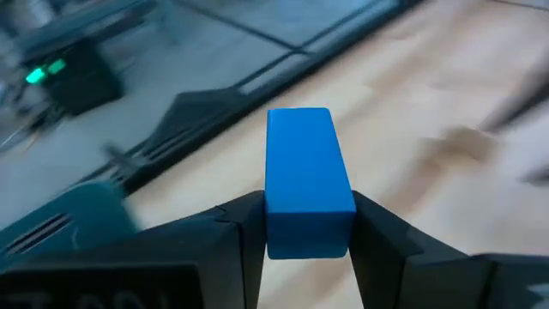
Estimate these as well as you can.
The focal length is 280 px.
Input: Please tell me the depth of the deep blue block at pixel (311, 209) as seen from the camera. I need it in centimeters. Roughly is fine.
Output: 9 centimeters or so.
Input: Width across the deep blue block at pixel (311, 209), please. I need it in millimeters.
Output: That'd be about 29 millimeters.
